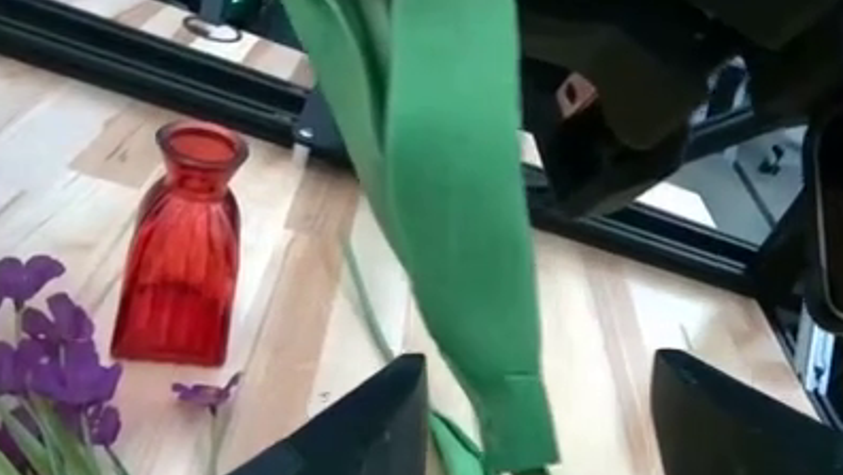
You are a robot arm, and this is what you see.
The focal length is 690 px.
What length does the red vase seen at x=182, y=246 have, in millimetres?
115 millimetres

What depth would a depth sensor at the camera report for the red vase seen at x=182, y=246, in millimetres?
305 millimetres

